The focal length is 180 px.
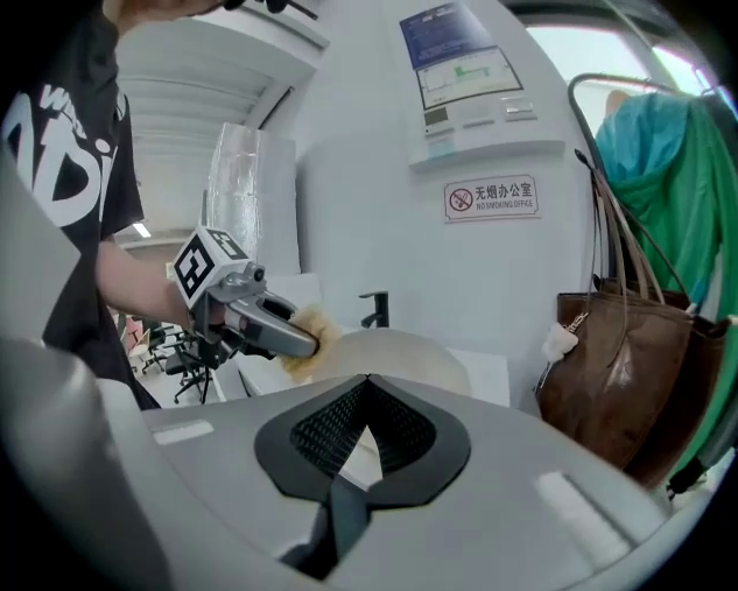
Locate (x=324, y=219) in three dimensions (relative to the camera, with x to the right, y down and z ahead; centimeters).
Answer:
(-20.5, -34.9, 76.0)

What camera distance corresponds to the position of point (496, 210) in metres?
0.368

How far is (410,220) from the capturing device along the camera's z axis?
1.710 ft

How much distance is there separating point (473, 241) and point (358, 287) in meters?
0.440

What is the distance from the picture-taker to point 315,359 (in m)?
0.185

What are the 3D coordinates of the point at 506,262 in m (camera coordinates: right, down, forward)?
(0.351, -0.082, 0.378)

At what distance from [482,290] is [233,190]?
0.922m

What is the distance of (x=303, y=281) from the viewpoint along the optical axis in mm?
788

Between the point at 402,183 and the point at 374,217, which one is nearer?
the point at 402,183

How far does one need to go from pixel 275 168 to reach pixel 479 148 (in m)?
0.800

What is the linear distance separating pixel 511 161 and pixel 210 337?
27.00 inches

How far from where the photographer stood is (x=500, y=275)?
392 millimetres

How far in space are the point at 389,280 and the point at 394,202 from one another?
0.266m

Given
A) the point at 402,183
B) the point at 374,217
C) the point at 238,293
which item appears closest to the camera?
the point at 238,293

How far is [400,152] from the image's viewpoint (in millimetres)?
487

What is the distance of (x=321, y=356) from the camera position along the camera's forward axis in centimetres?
18.8

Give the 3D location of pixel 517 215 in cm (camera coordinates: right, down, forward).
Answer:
(37.0, -19.9, 33.8)

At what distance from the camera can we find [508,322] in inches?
15.44

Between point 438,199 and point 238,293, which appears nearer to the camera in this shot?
point 238,293

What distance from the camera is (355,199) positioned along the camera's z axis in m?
0.639

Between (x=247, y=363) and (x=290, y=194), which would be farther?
(x=290, y=194)

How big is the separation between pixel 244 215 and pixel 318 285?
0.453 m

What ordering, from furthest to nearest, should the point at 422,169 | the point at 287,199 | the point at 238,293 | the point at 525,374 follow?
the point at 287,199
the point at 422,169
the point at 525,374
the point at 238,293
